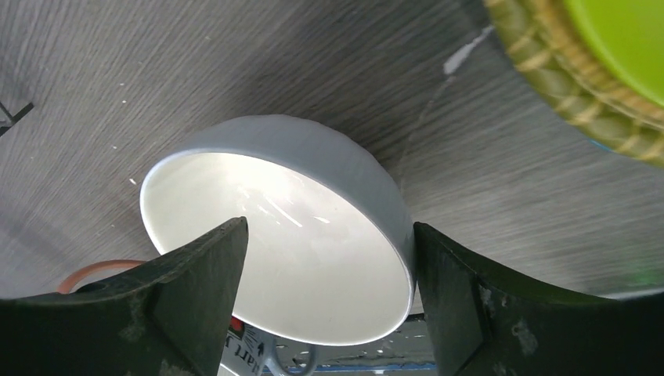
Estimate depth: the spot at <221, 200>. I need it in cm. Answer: It's about 17.8 centimeters away.
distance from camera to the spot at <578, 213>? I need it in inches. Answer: 6.1 inches, roughly.
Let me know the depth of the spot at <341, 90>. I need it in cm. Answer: 15.2 centimeters from the camera.
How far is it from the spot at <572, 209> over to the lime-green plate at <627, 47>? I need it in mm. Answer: It's about 94 millimeters.
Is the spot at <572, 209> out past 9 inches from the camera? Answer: no
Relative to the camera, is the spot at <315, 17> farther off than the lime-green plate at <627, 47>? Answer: yes
